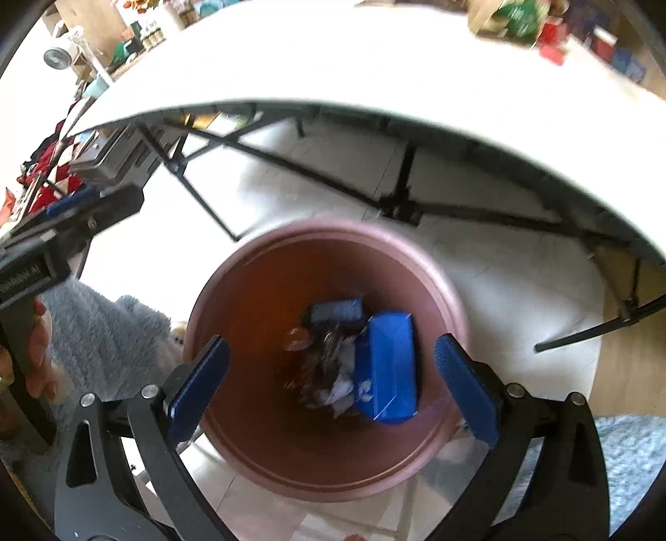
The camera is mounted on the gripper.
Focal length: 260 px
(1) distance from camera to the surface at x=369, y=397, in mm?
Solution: That's 328 mm.
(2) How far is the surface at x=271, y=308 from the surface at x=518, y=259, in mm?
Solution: Around 589 mm.
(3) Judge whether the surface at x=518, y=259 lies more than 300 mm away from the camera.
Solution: Yes.
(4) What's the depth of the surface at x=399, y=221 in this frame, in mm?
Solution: About 273 mm.
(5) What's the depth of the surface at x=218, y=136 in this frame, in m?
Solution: The camera is 0.248 m from the surface at x=218, y=136.
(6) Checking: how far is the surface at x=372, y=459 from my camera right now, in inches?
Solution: That's 7.7 in.
